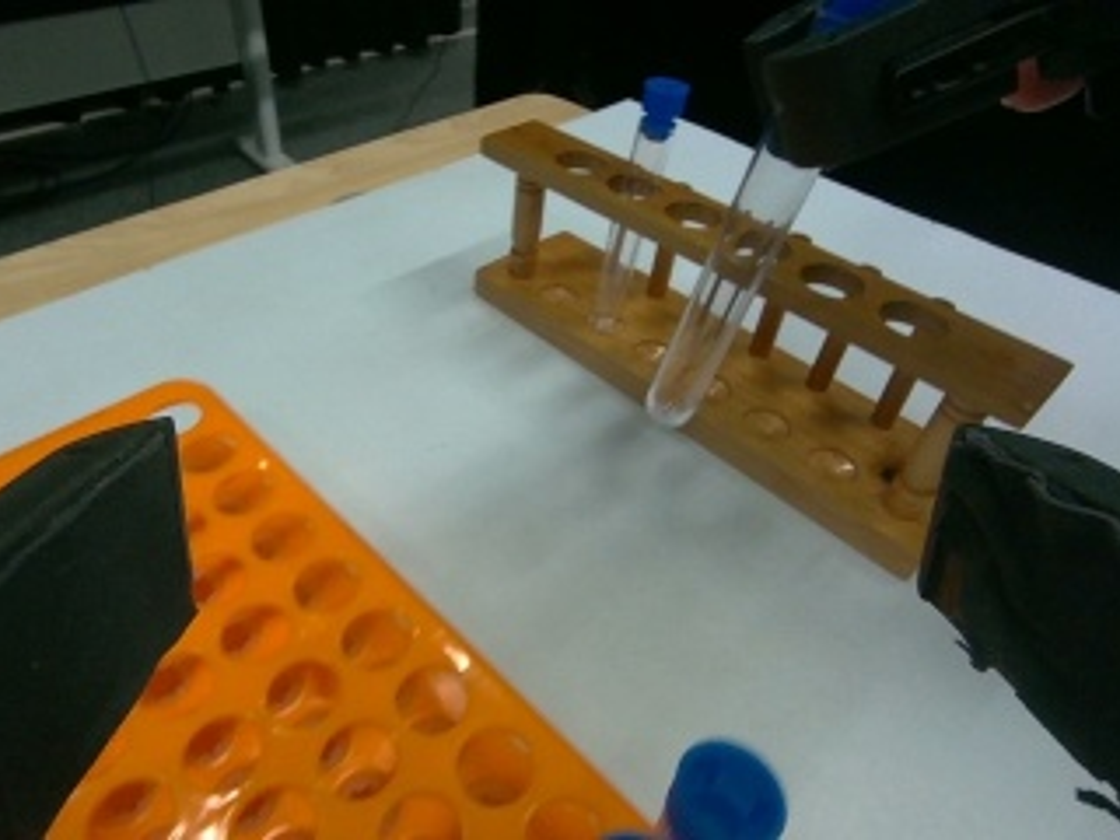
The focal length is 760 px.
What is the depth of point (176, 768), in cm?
17.3
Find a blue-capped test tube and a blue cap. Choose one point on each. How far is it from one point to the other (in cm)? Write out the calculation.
Blue-capped test tube: pixel (666, 92), depth: about 28.6 cm
Blue cap: pixel (726, 803), depth: about 11.2 cm
Offset in the image plane: about 18.4 cm
Depth offset = 28.6 - 11.2 = 17.4 cm
Distance = sqrt(offset in the image plane^2 + depth offset^2) = sqrt(18.4^2 + 17.4^2) = 25.3 cm
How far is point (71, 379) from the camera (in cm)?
34.0
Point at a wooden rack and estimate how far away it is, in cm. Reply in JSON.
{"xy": [820, 439], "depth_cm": 31.0}
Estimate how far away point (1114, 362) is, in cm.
37.9
